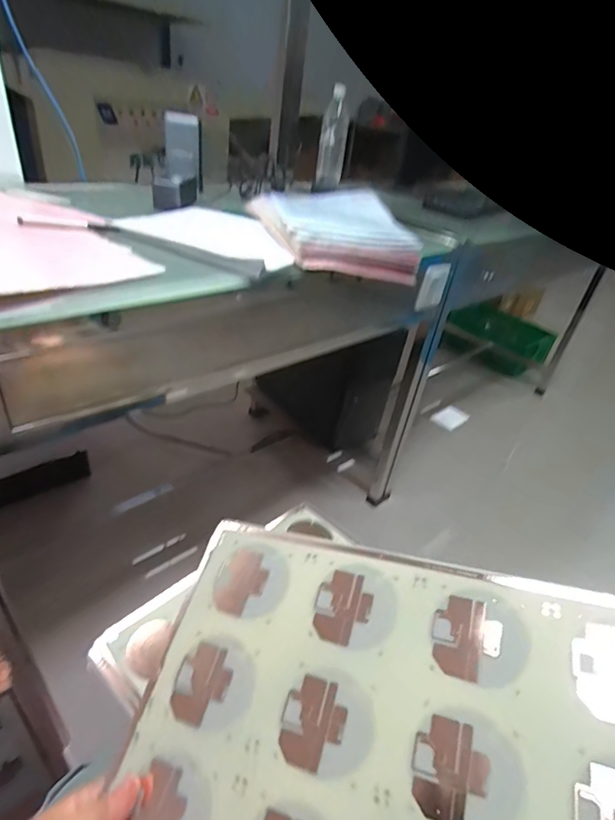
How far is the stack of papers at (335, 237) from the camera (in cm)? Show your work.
Opposite edges: (248, 212), (418, 238)
True size ~ 30.9 cm
Apparent size = sqrt((418 - 248)**2 + (238 - 212)**2) = 172 px
Focal length ~ 460 px
Distance from the camera = focal length * true size / apparent size = 460 * 30.9 / 172 = 82.6 cm
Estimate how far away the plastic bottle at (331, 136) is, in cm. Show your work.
Opposite edges: (340, 83), (324, 190)
True size ~ 28.8 cm
Apparent size = sqrt((340 - 324)**2 + (190 - 83)**2) = 108 px
Distance from the camera = focal length * true size / apparent size = 460 * 28.8 / 108 = 122.7 cm
